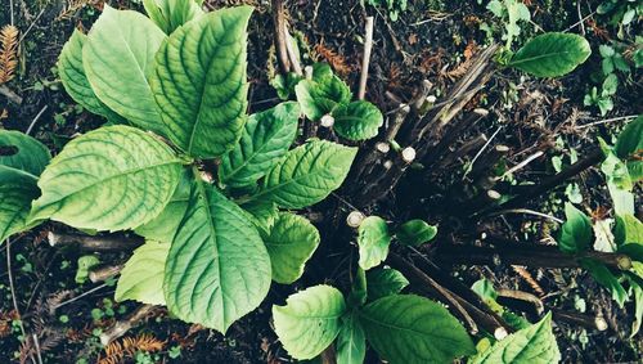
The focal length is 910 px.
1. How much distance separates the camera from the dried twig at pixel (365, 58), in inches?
37.1
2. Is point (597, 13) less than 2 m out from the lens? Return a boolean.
true
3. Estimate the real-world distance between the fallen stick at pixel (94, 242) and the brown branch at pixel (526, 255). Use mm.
415
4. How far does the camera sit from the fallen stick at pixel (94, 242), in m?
0.878
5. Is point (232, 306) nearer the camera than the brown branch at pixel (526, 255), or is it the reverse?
point (232, 306)
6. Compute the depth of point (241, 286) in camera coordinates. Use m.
0.657
